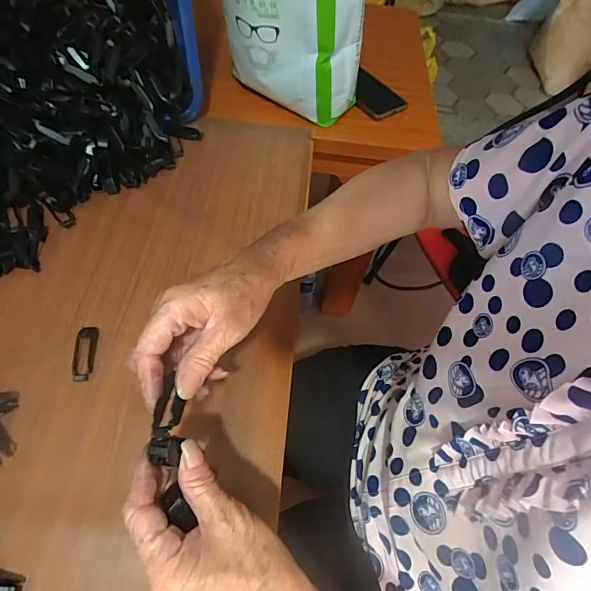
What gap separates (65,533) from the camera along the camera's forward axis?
1.053 ft

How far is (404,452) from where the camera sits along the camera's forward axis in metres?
0.359

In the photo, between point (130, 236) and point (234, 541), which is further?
point (130, 236)

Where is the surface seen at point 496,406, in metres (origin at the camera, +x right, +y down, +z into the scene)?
(0.141, 0.077, 0.282)

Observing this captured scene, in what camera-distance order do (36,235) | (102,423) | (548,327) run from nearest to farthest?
1. (548,327)
2. (102,423)
3. (36,235)

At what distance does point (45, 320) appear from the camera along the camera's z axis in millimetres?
420

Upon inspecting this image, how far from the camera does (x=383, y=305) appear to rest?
3.820 ft

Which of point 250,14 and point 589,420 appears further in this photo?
point 250,14

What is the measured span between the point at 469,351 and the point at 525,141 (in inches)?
6.43

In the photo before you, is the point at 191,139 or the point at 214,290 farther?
the point at 191,139

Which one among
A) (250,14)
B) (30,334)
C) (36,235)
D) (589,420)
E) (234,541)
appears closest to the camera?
(589,420)

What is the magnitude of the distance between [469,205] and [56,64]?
53.6 cm

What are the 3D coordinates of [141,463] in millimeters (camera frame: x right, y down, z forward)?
(-95, 104, 249)

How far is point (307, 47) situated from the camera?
0.555 metres

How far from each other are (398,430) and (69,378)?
0.320 m

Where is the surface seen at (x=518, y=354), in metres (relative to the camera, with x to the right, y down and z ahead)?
(0.153, 0.041, 0.276)

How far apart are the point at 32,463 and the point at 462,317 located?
1.273 feet

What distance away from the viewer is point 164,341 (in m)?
0.262

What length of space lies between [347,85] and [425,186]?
33.3 cm

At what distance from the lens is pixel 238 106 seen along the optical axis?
0.651 m

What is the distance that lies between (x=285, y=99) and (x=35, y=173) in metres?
0.370

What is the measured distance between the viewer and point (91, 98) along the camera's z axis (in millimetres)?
528

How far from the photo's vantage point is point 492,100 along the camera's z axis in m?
2.245
